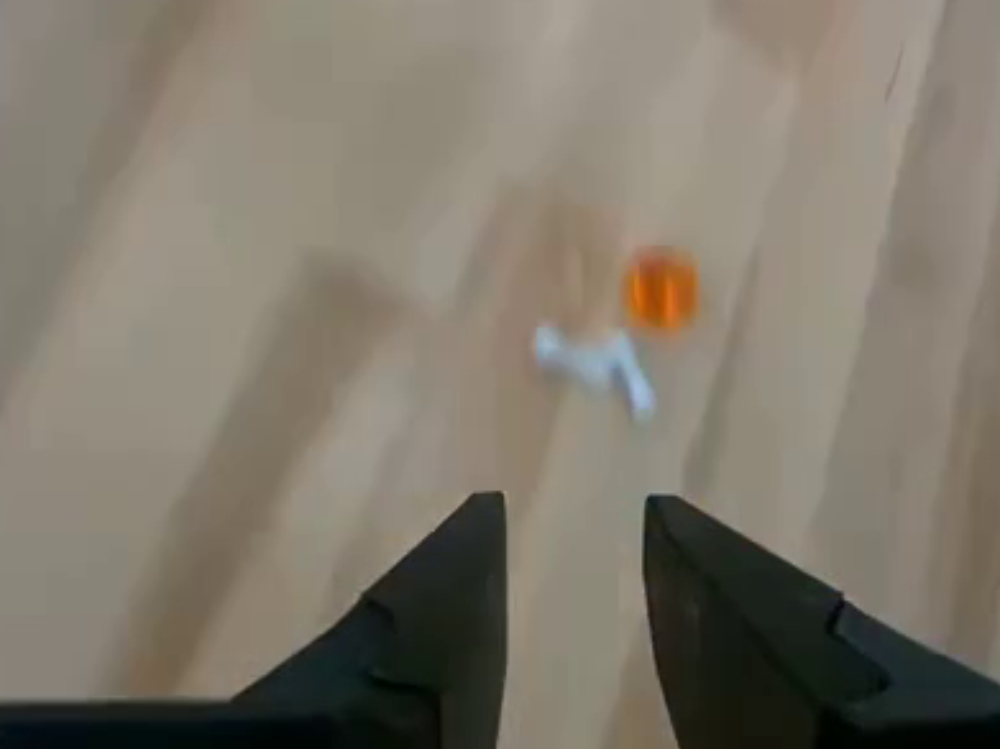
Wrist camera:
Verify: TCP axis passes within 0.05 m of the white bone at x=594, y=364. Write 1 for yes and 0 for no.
1
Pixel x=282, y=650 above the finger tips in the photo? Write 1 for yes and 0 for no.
0
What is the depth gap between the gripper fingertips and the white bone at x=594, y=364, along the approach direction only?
141 mm
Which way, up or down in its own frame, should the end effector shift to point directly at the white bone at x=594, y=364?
down
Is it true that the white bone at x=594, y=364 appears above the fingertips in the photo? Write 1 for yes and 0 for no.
1
